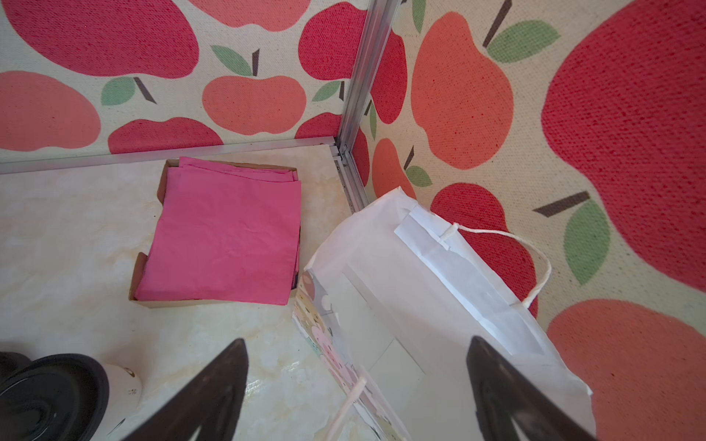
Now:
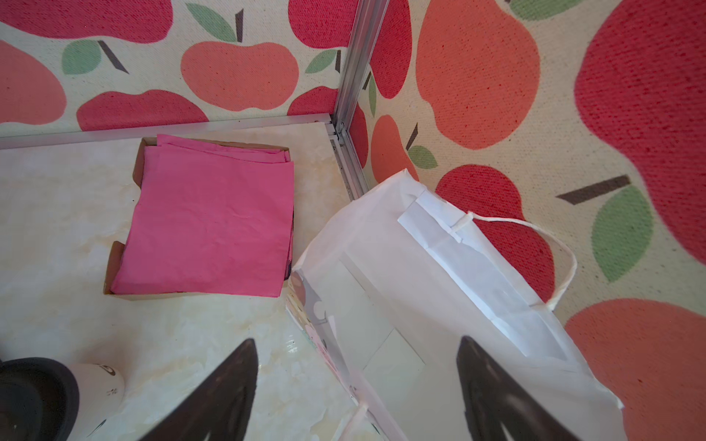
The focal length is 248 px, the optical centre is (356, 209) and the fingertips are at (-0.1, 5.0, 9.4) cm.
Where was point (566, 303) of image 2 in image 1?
[547, 306]
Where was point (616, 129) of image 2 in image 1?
[575, 153]
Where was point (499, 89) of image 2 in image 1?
[481, 118]
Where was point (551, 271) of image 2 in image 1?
[533, 277]
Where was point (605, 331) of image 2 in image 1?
[581, 330]
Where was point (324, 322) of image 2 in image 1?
[330, 312]
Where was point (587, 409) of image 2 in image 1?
[564, 399]
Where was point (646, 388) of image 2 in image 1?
[618, 382]
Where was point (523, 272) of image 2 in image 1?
[507, 278]
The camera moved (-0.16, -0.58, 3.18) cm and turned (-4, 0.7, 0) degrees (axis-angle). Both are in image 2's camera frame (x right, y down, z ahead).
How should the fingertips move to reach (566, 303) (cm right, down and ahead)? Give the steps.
Match in image 1: (547, 306)
Lens distortion: small
Without the rotation = (547, 306) rotated by (4, -0.7, 0) degrees = (538, 286)
Parallax in x = 538 - 566 = -28 px
Pixels from centre = 538 - 356 = 182 px
Depth = (focal length * move right - pixels from centre * move ahead) / parallax = (248 * (-0.16) - 182 * 3.18) / (-28) = (-39.68 - 578.76) / (-28) = -618.44 / (-28) = 22.1 cm
Right of the camera: about 18.8 cm
Down from the camera: about 7.9 cm
From the fingertips = (right, down, depth) - fingertips = (18.8, 7.9, 22.1) - (-0.1, 5.0, 9.4) = (18.9, 2.9, 12.7) cm
Is that point where the fingertips would close? no
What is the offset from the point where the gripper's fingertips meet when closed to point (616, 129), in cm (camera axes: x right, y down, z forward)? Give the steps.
Match in image 1: (575, 153)
Lens distortion: small
Without the rotation = (575, 153) rotated by (4, -0.7, 0) degrees = (574, 135)
Parallax in x = 574 - 616 = -42 px
Pixels from centre = 574 - 356 = 218 px
Depth = (focal length * move right - pixels from centre * move ahead) / parallax = (248 * (-0.16) - 218 * 3.18) / (-42) = (-39.68 - 693.24) / (-42) = -732.92 / (-42) = 17.5 cm
Right of the camera: about 18.4 cm
Down from the camera: about -5.3 cm
From the fingertips = (right, down, depth) - fingertips = (18.4, -5.3, 17.5) - (-0.1, 5.0, 9.4) = (18.5, -10.3, 8.1) cm
Is that point where the fingertips would close? no
